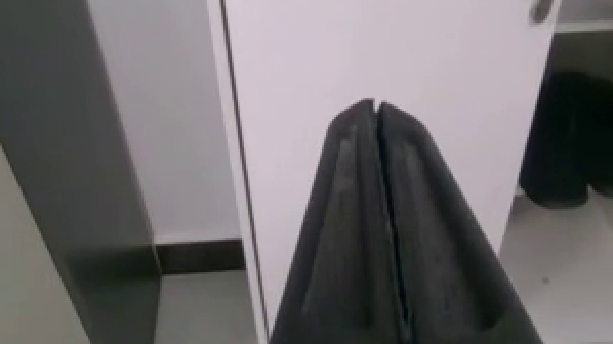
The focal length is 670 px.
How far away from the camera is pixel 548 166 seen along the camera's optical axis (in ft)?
2.48

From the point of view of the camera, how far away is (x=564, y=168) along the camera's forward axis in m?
0.75

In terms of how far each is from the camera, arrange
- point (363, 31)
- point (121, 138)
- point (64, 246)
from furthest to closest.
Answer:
1. point (121, 138)
2. point (64, 246)
3. point (363, 31)

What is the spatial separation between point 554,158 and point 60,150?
21.16 inches

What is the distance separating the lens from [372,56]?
53.6cm

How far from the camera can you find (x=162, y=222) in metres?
1.07

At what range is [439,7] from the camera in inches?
19.99

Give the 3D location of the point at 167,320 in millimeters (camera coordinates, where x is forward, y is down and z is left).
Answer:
(1055, 229, 216)

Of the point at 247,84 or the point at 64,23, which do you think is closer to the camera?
the point at 247,84

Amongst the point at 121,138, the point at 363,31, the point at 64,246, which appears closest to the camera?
the point at 363,31

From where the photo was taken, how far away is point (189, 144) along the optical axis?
0.97 metres

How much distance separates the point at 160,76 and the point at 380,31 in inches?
17.55

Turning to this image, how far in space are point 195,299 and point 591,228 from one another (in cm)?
60.9

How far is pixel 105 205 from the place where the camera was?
33.19 inches

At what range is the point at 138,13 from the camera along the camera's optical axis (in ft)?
2.71

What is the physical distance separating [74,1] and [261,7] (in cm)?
35.2

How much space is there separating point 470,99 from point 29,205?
1.340ft

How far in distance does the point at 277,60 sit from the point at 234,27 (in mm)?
44

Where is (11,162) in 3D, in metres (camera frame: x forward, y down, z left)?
(0.590, -0.008, 0.256)

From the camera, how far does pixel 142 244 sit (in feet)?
3.35

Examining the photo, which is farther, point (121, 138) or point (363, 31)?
point (121, 138)

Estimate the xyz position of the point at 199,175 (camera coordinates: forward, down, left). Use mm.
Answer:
(1010, 4, 159)
